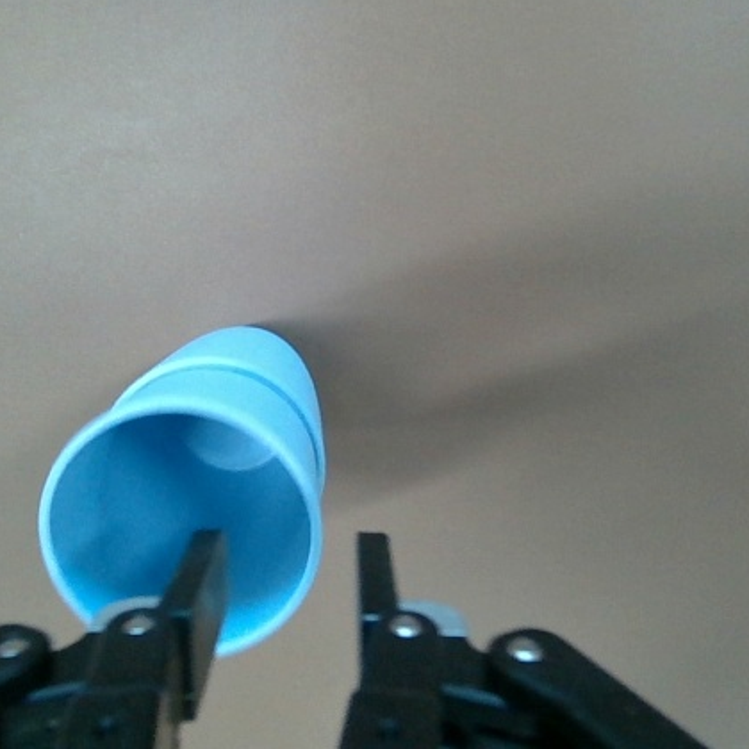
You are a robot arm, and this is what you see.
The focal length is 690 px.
Is 8 cm more than the distance from the fingertips to the light-blue cup?
[A] No [B] Yes
[A] No

